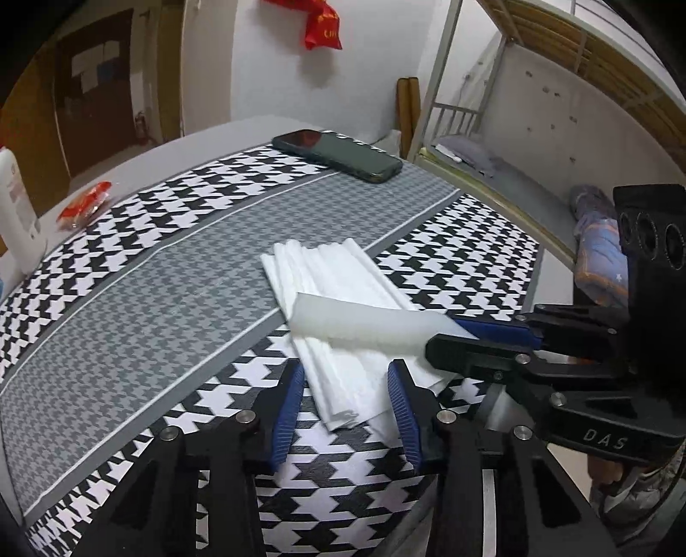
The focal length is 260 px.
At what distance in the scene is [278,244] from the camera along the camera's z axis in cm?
17.6

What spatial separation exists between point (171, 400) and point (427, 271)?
0.616 ft

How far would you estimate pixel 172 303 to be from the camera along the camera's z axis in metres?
0.141

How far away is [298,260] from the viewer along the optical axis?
169 mm

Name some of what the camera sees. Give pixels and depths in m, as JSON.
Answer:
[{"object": "pale foam strip", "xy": [365, 319], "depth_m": 0.133}, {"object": "bunk bed", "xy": [493, 172], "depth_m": 1.166}, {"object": "houndstooth table cover", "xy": [129, 300], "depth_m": 0.135}, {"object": "dark phone", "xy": [339, 154], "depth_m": 0.278}]

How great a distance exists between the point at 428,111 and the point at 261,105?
80.8 centimetres

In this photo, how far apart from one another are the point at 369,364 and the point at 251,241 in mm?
123

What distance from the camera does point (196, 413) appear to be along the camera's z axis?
10.6 centimetres

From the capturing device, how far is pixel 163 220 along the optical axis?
0.188 metres

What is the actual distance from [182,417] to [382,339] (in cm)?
11.0

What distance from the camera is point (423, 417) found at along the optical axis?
7.9 centimetres

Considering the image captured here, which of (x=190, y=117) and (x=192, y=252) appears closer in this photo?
(x=192, y=252)

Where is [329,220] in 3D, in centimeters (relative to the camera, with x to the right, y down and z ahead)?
(-1.3, -6.4, 21.2)

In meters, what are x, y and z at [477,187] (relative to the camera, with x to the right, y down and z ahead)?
(0.623, -0.518, 1.051)

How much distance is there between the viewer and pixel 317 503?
9.1 cm

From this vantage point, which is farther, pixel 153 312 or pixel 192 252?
pixel 192 252

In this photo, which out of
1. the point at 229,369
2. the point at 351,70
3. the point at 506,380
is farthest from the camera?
the point at 351,70

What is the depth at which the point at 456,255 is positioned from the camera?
8.29 inches
